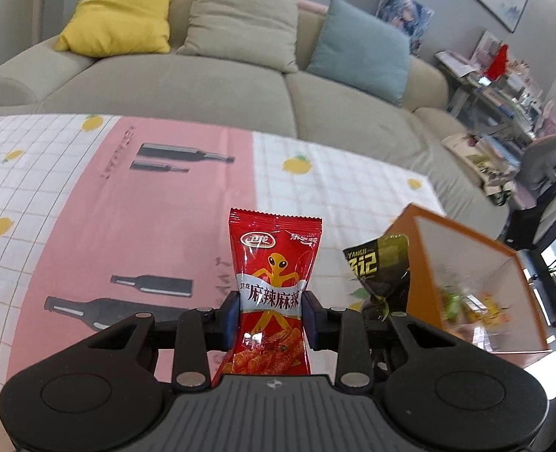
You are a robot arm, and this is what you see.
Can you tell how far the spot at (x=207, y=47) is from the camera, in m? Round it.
0.80 m.
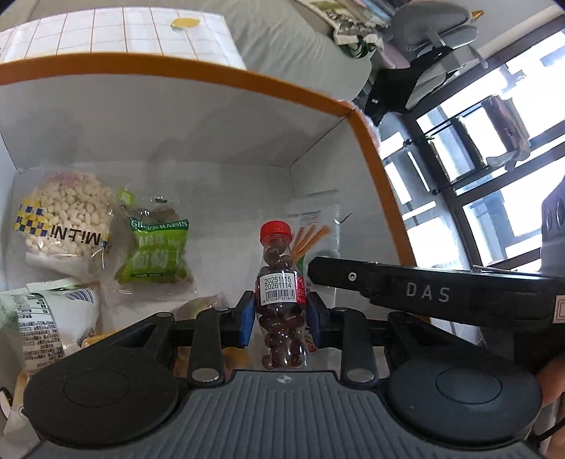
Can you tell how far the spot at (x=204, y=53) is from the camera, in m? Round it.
0.30 m.
